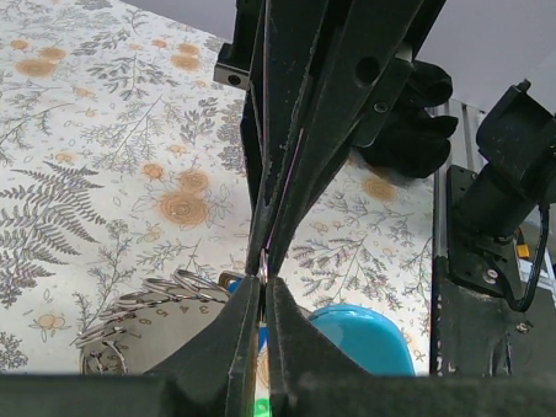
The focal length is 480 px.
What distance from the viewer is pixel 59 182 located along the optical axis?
1.345 feet

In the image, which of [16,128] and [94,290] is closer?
[94,290]

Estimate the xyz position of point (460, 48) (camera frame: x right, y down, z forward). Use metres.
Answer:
(0.270, -0.236, 0.714)

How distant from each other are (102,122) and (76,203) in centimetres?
12.4

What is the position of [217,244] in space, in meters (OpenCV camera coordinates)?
(-0.052, 0.030, 0.404)

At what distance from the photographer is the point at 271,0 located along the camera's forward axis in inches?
5.79

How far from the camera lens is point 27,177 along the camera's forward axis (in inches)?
15.95

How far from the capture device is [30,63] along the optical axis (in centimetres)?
53.6

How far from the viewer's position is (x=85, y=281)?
0.344 metres

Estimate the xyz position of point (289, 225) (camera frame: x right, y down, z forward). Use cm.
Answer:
(0.4, 0.6, 16.7)

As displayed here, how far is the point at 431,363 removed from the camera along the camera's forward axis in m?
0.375

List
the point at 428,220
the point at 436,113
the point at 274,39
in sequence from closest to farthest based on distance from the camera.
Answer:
the point at 274,39 < the point at 428,220 < the point at 436,113

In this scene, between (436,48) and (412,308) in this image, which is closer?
(412,308)

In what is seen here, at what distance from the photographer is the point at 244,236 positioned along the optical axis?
1.375 feet

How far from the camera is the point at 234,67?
21.1 centimetres

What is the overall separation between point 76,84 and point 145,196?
7.62 inches

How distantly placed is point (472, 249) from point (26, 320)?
1.305ft

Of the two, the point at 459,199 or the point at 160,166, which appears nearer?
the point at 160,166

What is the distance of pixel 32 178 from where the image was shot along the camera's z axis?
40.6cm

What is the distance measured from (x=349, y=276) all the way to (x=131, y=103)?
305 millimetres

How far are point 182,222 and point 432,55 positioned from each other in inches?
19.97

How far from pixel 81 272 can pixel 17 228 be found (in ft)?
0.214

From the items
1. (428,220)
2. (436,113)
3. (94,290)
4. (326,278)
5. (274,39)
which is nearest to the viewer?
(274,39)
